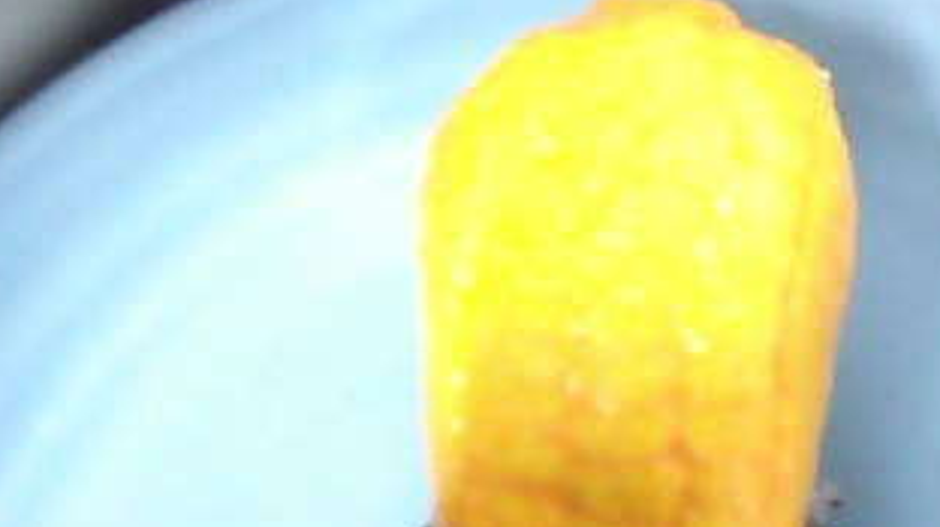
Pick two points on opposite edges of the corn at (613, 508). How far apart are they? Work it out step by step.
Physical size ~ 3.2 cm
Opposite edges: (435, 508), (808, 508)
Size in the image = 808 - 435 = 373 px
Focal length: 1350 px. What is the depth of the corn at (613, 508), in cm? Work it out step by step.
Distance from the camera = focal length * physical size / size in the image = 1350 * 3.2 / 373 = 11.6 cm
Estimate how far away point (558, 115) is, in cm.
11.8
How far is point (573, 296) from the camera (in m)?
0.113
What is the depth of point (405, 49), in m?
0.154
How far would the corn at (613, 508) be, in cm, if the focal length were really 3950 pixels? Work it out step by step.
Distance from the camera = focal length * physical size / size in the image = 3950 * 3.2 / 373 = 33.9 cm
